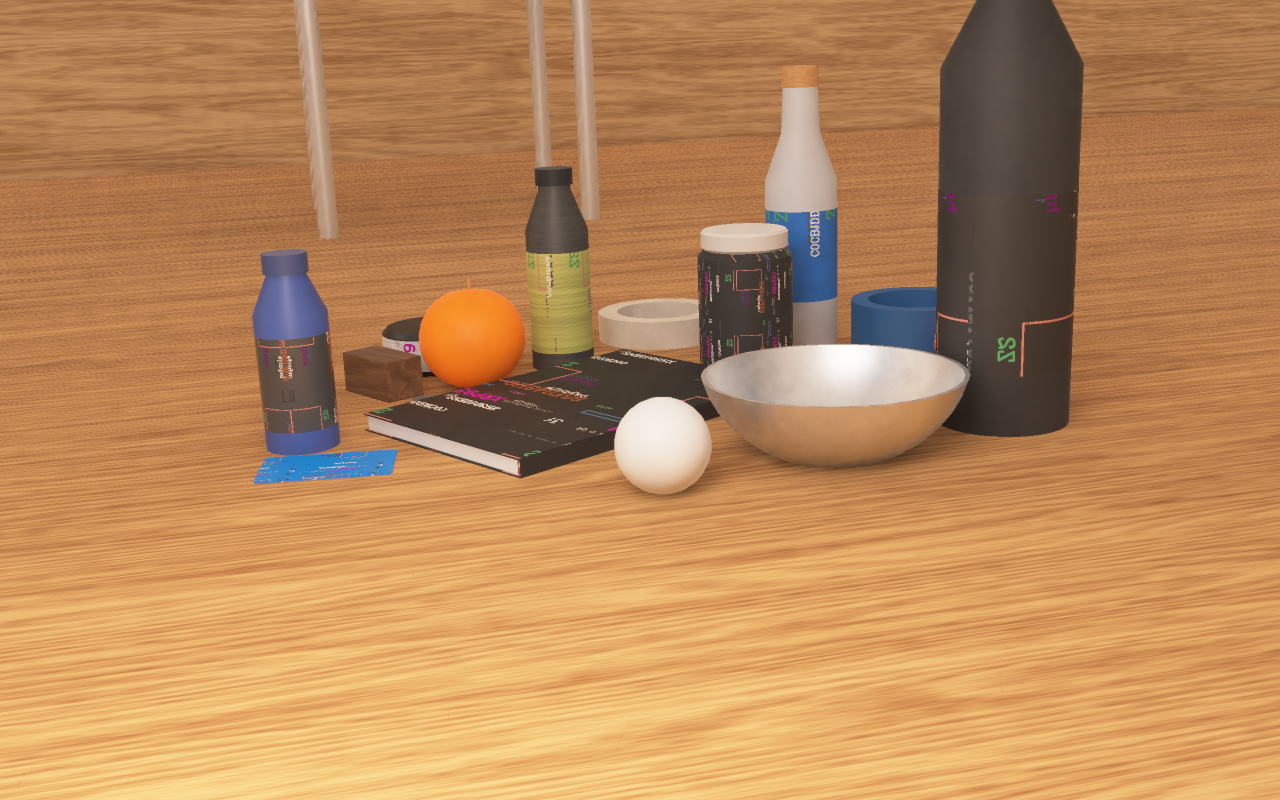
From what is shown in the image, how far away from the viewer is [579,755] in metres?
0.519

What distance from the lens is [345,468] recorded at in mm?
881

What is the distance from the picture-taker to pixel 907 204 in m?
2.068

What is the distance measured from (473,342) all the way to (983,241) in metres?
0.383

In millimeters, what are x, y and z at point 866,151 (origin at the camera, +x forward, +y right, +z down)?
(2968, 486, -533)

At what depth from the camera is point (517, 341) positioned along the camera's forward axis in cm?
105.7

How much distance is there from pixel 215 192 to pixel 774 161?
178.1cm

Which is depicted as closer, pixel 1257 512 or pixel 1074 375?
pixel 1257 512

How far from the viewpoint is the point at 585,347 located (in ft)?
3.673

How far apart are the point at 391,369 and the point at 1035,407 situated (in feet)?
1.526

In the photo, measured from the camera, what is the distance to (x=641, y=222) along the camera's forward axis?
1.987 meters

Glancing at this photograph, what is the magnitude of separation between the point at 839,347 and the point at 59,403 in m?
0.606

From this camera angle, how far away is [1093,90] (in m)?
3.672

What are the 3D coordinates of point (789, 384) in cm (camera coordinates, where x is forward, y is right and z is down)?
(93.7, 10.1, -1.0)

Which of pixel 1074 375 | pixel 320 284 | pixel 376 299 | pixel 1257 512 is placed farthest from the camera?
pixel 320 284

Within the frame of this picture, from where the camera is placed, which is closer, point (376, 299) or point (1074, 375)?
point (1074, 375)

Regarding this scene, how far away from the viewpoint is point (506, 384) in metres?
1.031
